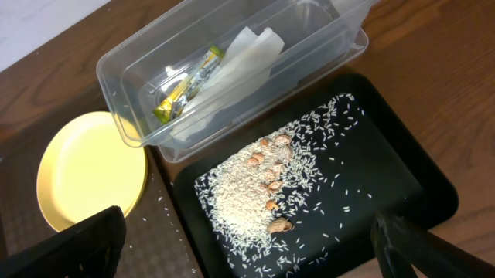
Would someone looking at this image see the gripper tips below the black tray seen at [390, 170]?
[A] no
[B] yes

B

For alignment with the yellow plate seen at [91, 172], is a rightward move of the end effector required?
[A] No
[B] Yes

A

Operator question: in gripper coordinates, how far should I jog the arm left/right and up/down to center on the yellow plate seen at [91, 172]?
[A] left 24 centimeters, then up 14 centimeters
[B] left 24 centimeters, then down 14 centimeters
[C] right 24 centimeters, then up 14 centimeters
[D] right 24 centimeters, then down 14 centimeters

B

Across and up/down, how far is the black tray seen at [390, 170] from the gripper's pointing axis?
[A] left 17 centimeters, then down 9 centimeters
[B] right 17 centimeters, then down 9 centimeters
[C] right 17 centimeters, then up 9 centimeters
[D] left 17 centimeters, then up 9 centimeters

B

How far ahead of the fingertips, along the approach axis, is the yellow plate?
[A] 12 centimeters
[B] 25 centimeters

B

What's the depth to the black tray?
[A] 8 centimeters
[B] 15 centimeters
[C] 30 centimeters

C

